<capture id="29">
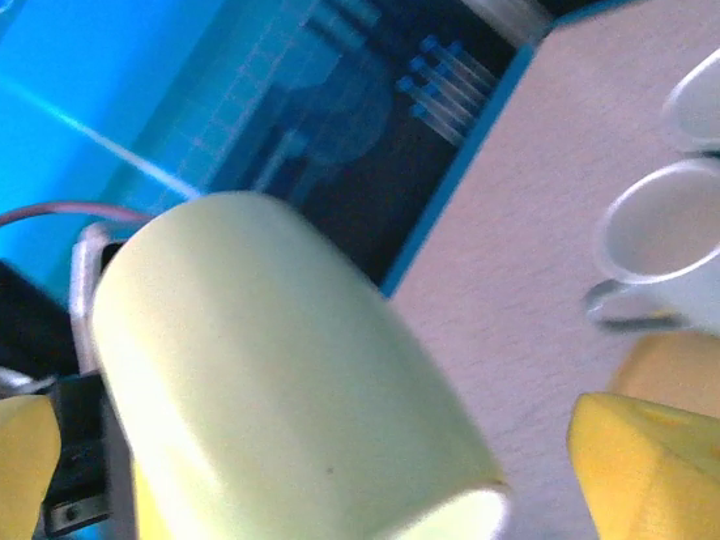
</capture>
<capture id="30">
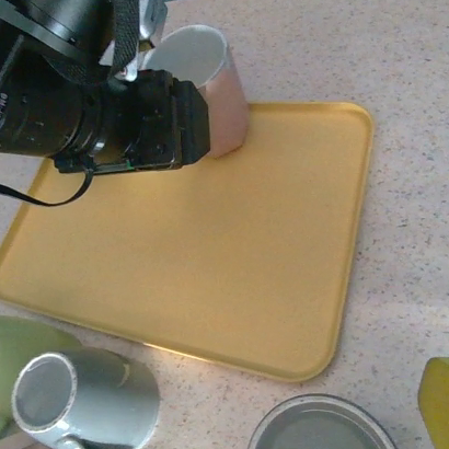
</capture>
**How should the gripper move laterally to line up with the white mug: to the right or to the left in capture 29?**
right

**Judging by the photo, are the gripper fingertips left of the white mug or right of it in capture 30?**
right

